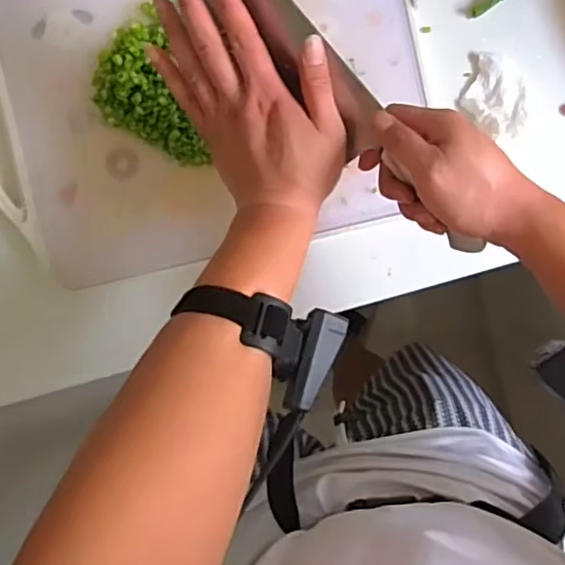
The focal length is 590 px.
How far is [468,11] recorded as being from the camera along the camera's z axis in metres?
0.571

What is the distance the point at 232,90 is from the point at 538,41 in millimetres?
362

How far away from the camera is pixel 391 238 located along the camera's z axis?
623mm

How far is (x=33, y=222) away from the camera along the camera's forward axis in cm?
60.6

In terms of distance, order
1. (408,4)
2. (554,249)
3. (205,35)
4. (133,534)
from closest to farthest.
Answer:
(133,534) < (554,249) < (205,35) < (408,4)

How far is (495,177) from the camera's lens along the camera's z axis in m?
0.376

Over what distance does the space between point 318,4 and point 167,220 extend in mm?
266

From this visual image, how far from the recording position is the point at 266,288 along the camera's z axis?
41.5 cm

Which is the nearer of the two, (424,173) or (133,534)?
(133,534)

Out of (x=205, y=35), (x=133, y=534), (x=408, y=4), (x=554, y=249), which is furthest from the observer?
(x=408, y=4)

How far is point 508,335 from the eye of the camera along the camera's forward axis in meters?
1.237

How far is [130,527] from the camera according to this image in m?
0.326

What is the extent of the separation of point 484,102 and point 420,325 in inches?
52.27

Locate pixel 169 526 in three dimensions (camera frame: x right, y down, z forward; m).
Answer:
(-0.051, 0.116, 0.335)

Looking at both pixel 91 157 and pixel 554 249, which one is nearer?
pixel 554 249

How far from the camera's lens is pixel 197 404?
35.9 centimetres

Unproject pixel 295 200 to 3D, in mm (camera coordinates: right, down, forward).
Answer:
(12, -62, 433)

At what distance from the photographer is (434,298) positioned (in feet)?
5.944

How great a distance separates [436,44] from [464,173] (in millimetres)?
278

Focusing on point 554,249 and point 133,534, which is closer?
point 133,534

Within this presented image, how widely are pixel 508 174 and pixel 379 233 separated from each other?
0.253 metres

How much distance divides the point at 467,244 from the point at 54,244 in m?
0.386

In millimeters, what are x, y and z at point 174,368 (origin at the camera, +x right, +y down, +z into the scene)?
(-58, 45, 373)
